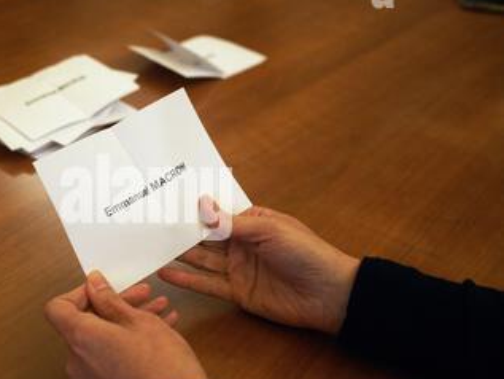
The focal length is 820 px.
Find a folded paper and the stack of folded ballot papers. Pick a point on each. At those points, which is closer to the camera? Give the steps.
Folded paper: at (139, 190), depth ≈ 62.8 cm
Stack of folded ballot papers: at (51, 105), depth ≈ 87.4 cm
Compare the depths: 62.8 < 87.4
Answer: folded paper
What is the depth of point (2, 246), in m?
0.702
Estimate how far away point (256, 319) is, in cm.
63.8
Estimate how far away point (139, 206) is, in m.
0.627
